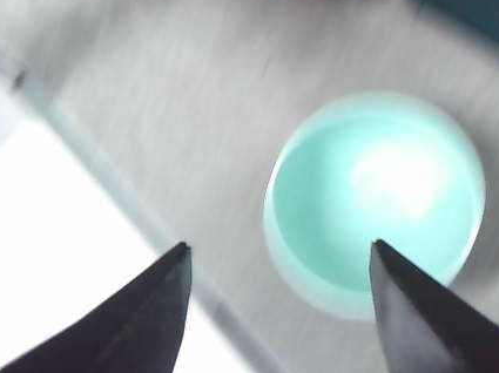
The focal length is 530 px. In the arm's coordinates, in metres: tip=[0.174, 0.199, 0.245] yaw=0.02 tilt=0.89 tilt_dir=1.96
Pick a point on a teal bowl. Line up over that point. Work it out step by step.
Teal bowl: at (379, 165)
Where the gripper would land: (429, 333)
Gap right in the image ≈ -0.020 m
Gap up in the image ≈ 0.104 m
Image right, in the arm's axes = (cos(yaw), sin(yaw)) = (cos(0.02), sin(0.02)) = (1.000, 0.020)
Image up, in the arm's axes = (-sin(yaw), cos(yaw)) = (-0.020, 1.000)
Move = gap right × image right + gap up × image up = -0.020 × (1.000, 0.020) + 0.104 × (-0.020, 1.000) = (-0.022, 0.104) m
Target = tip + move = (0.174, 0.199) + (-0.022, 0.104) = (0.152, 0.303) m
Length of the move = √((-0.022)² + 0.104²) = 0.106 m
Lined up already (within 0.02 m)? 0.106 ≥ 0.02, so no
